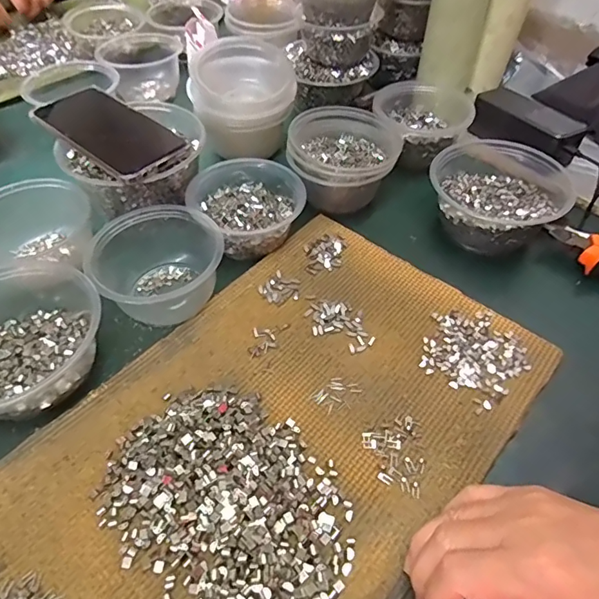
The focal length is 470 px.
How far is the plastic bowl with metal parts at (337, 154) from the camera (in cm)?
51.8
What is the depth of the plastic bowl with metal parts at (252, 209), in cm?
48.4
